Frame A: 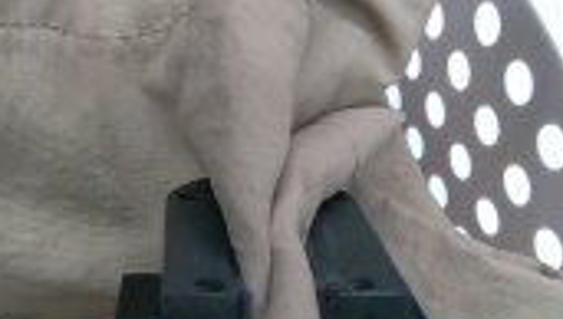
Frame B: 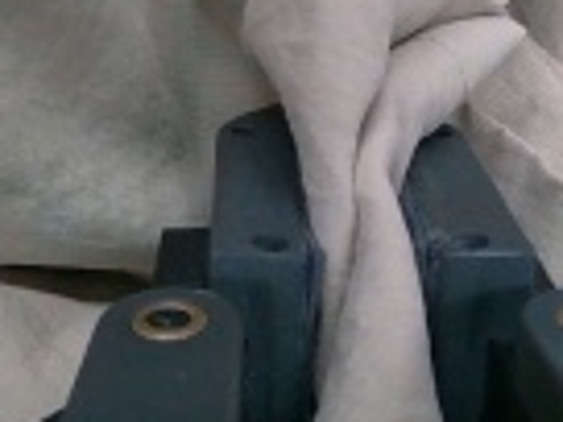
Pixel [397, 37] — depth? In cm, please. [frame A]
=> 11.3 centimetres.
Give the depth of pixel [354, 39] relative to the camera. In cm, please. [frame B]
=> 8.9 centimetres.
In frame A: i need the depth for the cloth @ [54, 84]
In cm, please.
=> 9.9 centimetres.
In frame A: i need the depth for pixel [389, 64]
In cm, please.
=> 11.7 centimetres.
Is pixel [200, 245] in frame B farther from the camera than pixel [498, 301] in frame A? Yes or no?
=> No.
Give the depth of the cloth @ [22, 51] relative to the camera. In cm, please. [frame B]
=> 9.6 centimetres.
